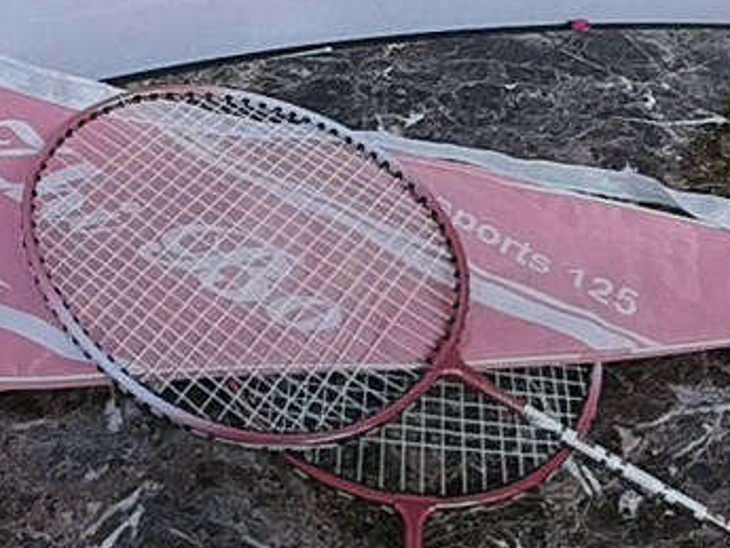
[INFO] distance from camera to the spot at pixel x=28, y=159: 0.39 metres
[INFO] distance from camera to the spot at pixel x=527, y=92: 0.53 metres
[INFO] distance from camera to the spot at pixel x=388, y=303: 0.36 metres
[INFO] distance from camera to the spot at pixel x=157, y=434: 0.32 metres
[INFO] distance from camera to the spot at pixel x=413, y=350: 0.34 metres
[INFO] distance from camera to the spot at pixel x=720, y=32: 0.68 metres
